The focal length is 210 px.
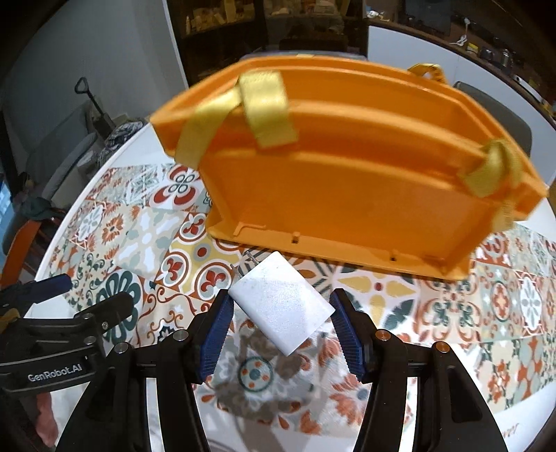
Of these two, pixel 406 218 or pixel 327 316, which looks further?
pixel 406 218

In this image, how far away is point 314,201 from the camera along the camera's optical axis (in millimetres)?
151

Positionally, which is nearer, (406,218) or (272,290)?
(272,290)

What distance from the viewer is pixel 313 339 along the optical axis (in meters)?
0.164

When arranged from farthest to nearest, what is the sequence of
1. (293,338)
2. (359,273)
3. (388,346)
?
(359,273) → (293,338) → (388,346)

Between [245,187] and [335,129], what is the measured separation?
0.083 metres

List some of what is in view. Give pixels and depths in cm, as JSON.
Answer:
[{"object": "white charger block", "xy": [281, 298], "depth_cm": 10.0}, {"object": "orange basket", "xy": [347, 173], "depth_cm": 11.2}]

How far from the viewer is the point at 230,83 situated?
169 mm

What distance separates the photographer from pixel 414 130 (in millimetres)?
75

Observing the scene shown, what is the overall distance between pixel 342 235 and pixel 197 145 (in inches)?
5.39

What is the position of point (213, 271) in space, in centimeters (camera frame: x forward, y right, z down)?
(20.7, -6.8, 3.2)

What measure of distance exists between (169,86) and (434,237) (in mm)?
1711

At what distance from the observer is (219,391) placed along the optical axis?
0.143 metres

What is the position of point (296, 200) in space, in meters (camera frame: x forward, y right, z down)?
(0.155, 0.011, -0.029)

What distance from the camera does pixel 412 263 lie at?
0.571 ft

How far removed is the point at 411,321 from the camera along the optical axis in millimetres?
160

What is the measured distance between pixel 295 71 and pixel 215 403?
13.86 inches

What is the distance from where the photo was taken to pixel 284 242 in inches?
7.85
